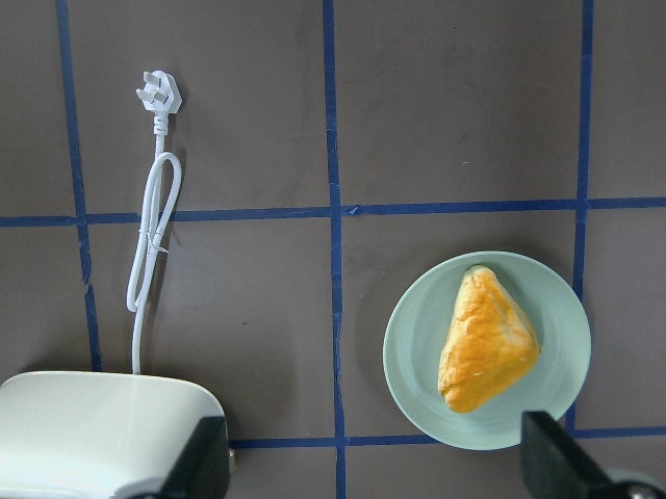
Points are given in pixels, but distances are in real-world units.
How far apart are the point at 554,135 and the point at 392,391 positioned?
28.5cm

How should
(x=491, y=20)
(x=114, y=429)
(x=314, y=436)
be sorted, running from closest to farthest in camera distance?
(x=114, y=429) < (x=491, y=20) < (x=314, y=436)

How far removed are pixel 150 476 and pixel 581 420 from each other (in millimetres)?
413

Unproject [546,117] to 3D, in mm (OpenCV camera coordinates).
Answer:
(193, -120, 447)

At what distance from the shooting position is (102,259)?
468 millimetres

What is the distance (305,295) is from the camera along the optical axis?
473 mm

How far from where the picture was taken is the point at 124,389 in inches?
17.25

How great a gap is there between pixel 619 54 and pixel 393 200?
0.244 meters

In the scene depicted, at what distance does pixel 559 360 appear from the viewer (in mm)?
470

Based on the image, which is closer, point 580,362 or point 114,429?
point 114,429

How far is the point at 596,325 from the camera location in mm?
478

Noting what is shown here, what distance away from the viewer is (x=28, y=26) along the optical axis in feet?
1.421

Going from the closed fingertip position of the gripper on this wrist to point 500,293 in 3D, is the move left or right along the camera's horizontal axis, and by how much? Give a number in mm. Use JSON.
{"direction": "right", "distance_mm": 134}

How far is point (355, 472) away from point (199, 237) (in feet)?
0.954

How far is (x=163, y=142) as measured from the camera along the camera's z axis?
1.458ft

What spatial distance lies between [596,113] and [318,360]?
1.162 feet

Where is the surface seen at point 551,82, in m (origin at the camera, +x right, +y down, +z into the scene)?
(0.195, -0.151, 0.441)

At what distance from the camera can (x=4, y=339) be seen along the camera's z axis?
48.0 centimetres

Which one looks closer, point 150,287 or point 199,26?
point 199,26

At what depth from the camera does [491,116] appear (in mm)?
446

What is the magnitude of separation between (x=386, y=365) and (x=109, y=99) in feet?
1.174

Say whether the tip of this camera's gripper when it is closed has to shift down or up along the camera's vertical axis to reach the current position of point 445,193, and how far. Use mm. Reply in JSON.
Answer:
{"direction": "up", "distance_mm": 110}

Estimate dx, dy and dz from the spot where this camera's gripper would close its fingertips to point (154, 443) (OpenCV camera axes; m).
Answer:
(-0.152, 0.091, 0.208)

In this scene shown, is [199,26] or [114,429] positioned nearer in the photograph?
[114,429]

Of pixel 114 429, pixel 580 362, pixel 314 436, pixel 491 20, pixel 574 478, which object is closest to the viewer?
pixel 574 478

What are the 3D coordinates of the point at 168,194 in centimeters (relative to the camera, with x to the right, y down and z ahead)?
(-16.2, -4.9, 45.6)

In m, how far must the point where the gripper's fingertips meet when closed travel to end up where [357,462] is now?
0.378
